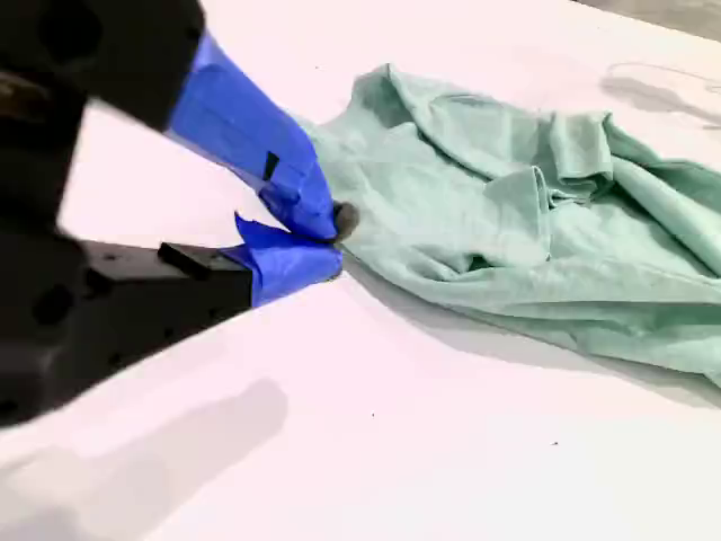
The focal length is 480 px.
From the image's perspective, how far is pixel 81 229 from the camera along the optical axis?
195 mm

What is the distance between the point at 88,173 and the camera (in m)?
0.23

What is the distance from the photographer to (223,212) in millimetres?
210

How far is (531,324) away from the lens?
0.17 metres
